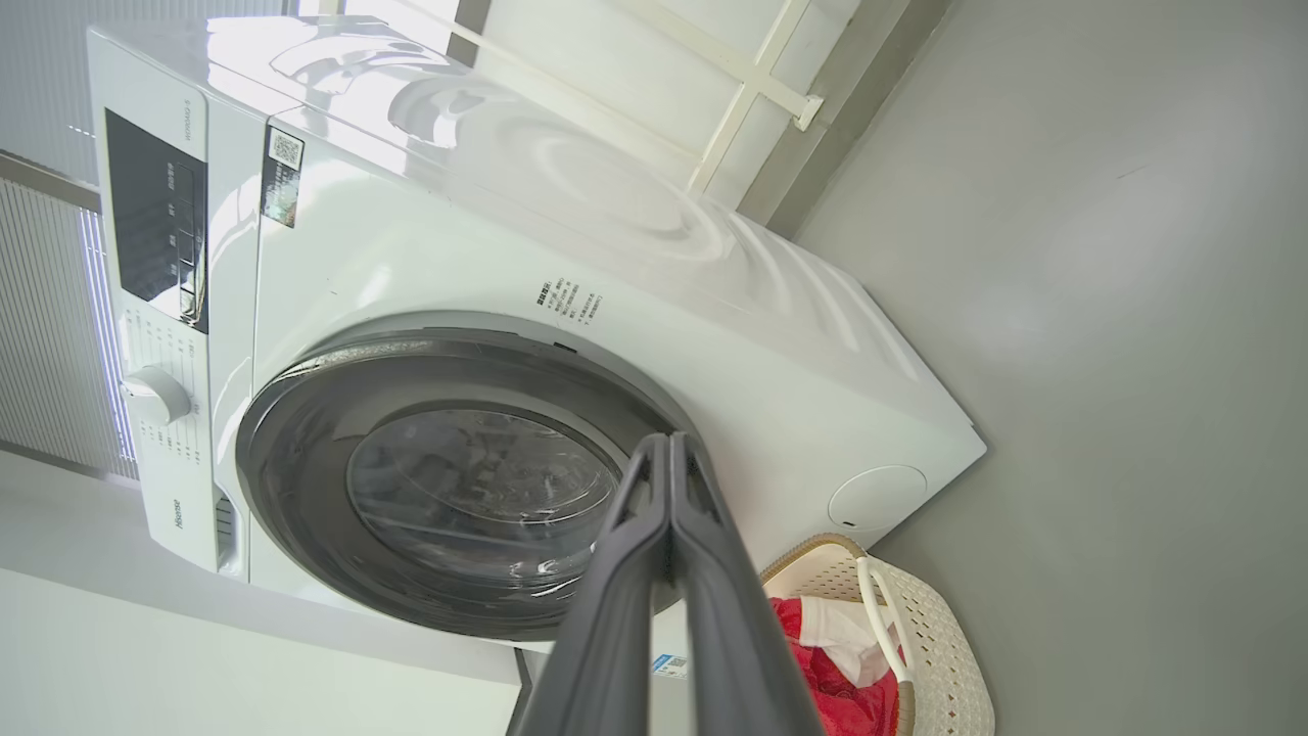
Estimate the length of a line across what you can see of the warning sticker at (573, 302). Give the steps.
Actual size ≈ 4.7 cm
Edges: (542, 288), (596, 313)
Size in the image = √((596 - 542)² + (313 - 288)²) = 60 px
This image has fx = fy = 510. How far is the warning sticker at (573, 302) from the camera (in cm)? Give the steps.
Depth = focal length × actual size / size in the image = 510 × 4.7 / 60 = 40.0 cm
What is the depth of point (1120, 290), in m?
0.472
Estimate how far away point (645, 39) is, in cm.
110.9
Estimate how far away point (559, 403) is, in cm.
41.6
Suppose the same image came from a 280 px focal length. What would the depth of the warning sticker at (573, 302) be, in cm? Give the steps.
Depth = focal length × actual size / size in the image = 280 × 4.7 / 60 = 21.9 cm
